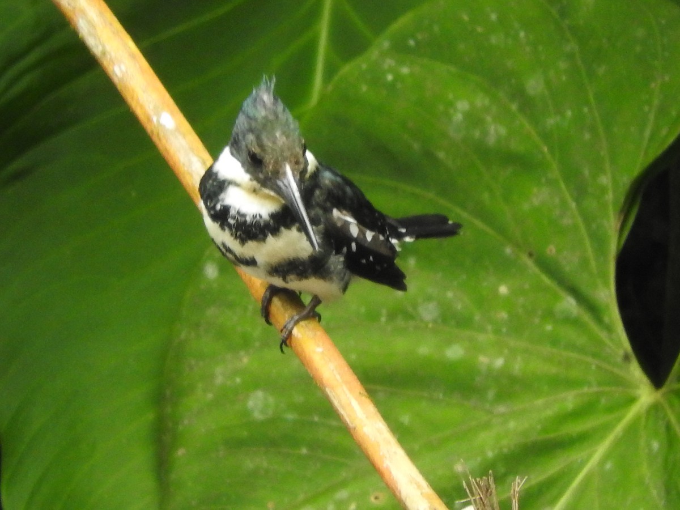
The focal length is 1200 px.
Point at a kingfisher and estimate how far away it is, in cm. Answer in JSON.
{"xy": [298, 214], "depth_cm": 49.0}
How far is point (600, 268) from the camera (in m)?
0.555
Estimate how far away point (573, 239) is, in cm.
55.7
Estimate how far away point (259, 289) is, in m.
0.575
